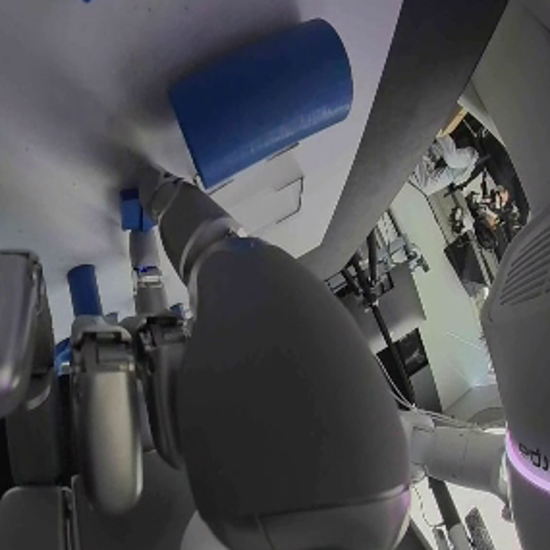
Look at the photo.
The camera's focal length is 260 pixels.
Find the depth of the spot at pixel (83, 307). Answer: 10.1 centimetres from the camera.
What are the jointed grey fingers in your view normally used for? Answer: They are normally used for gripping and holding objects.
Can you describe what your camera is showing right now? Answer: A grey robotic hand with jointed fingers is close to a pale surface with blue objects on it, and a cluttered room is visible to the right.
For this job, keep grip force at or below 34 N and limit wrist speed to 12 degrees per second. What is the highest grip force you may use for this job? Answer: The highest grip force I may use is 34 N.
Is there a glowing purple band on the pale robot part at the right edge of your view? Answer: Yes, a purple band of light glows on that part.
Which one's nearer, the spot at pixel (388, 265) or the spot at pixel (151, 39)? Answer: The spot at pixel (151, 39), by the look of it.
